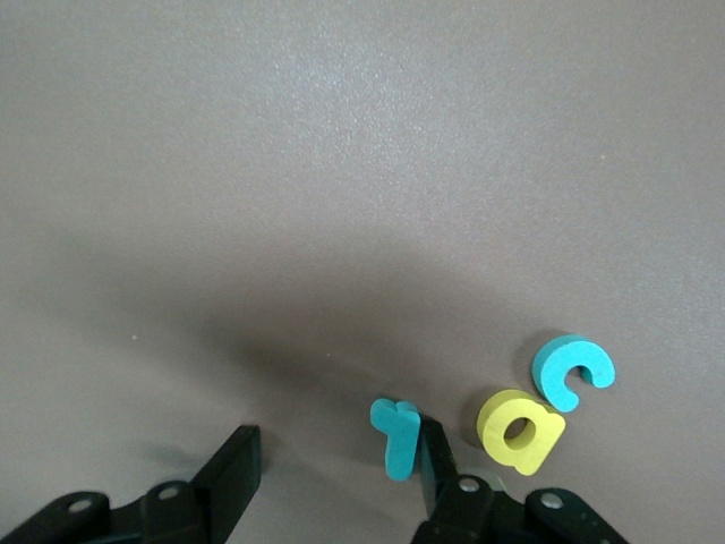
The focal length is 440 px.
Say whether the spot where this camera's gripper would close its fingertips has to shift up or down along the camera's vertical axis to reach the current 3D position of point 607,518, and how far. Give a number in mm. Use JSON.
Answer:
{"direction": "down", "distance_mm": 26}

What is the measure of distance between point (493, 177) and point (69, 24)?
134 millimetres

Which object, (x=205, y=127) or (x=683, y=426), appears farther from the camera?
(x=683, y=426)

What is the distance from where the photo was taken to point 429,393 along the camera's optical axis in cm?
14.9

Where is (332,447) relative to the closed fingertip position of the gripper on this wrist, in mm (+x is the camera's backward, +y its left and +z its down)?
(14, 1, -4)

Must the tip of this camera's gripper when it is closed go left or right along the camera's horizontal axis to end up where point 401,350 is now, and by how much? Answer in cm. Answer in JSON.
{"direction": "right", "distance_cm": 2.2}

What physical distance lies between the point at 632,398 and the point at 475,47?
129 millimetres

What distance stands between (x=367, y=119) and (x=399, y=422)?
9.6cm

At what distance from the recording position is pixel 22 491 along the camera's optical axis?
0.148 meters

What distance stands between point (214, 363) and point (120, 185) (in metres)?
0.063

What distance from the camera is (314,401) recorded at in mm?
147

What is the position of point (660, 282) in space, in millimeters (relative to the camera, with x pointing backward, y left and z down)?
(-146, -99, 2)

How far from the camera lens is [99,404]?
144 millimetres

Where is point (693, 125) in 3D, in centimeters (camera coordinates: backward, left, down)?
(-13.8, -10.4, -4.8)

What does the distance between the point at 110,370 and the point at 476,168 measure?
13.5 cm

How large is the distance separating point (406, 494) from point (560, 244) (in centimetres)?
10.1

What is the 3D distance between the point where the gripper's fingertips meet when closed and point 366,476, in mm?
18

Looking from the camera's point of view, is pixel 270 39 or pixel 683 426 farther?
pixel 683 426

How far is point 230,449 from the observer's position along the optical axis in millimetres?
136

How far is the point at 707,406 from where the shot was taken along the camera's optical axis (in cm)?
15.3

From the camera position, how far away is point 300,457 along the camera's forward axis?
0.492ft

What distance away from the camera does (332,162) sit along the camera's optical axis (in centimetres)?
13.6

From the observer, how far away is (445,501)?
4.20 inches

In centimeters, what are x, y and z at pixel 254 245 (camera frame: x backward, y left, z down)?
(-13.9, 3.5, -1.0)
